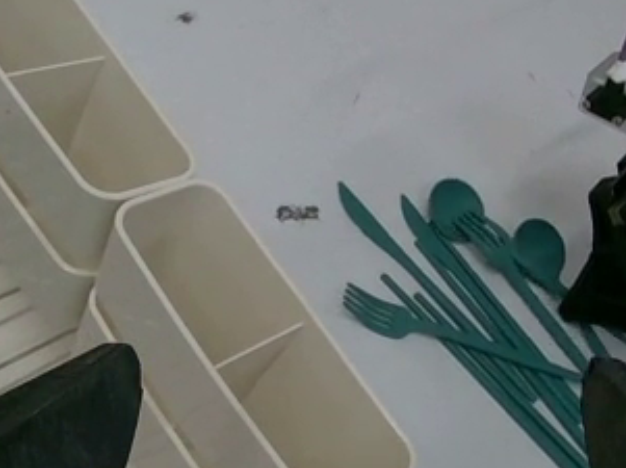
Give me the direct distance from point column 533, row 36 to point column 298, row 454. (in mm) A rough figure will do. ~503 mm
How far from the camera would you say point column 595, row 350 is in mm? A rough figure will do. ~534 mm
Which is closer: point column 319, row 387, point column 460, row 175? point column 319, row 387
Compute the depth of point column 533, row 36 in camera coordinates. (in mm) A rough figure will do. ~693 mm
Estimate the distance between the camera and point column 448, row 298. (in mm) A rough figure will do. ~520 mm
